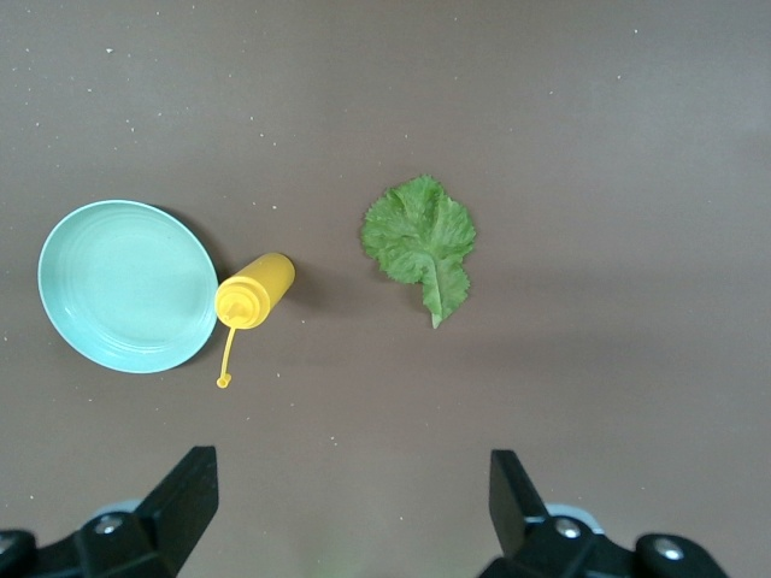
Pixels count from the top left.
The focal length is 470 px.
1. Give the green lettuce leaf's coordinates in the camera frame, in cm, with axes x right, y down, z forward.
(3.3, -6.3, 51.9)
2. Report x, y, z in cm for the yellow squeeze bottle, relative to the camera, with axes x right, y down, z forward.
(-11.7, 0.4, 38.7)
